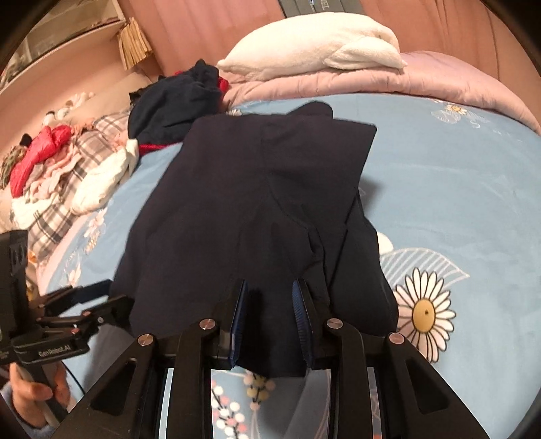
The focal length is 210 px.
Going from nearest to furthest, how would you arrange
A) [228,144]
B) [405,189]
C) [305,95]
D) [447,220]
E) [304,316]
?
1. [304,316]
2. [447,220]
3. [405,189]
4. [228,144]
5. [305,95]

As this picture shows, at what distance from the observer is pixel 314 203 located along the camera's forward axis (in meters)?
0.149

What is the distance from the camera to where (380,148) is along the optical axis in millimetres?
236

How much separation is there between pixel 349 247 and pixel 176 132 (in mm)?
558

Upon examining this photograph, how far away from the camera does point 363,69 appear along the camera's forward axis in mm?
356

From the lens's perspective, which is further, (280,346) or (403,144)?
(403,144)

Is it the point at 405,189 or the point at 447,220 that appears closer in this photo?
the point at 447,220

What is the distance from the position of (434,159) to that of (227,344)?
0.952 feet

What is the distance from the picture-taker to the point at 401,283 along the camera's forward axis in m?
0.129

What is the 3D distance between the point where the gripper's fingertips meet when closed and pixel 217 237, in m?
0.061

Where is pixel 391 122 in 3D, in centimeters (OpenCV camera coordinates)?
(20.3, -18.4, 27.3)

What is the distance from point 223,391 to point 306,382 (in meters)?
0.061

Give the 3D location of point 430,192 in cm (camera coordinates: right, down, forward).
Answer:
(16.7, -4.1, 16.7)

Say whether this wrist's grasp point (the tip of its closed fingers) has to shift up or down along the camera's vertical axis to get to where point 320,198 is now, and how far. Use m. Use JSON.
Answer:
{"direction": "up", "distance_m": 0.061}

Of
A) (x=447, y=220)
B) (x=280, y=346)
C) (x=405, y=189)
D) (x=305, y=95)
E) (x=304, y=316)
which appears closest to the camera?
(x=304, y=316)

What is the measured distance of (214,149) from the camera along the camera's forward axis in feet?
0.726

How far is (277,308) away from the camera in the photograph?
120mm

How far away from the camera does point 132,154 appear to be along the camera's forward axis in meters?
0.513

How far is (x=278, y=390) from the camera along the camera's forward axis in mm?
110

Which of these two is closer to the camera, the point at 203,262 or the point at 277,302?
the point at 277,302

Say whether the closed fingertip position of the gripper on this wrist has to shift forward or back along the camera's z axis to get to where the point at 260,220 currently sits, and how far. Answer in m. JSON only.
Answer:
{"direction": "forward", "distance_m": 0.023}

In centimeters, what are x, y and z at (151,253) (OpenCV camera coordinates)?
(-11.0, 2.0, 17.1)

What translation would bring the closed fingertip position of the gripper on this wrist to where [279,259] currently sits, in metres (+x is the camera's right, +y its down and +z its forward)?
(0.005, -0.019, 0.003)

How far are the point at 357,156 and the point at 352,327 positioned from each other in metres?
0.126

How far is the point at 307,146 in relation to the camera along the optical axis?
0.168 m

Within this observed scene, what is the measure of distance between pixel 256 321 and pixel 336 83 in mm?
531

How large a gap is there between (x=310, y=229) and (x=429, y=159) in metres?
0.204
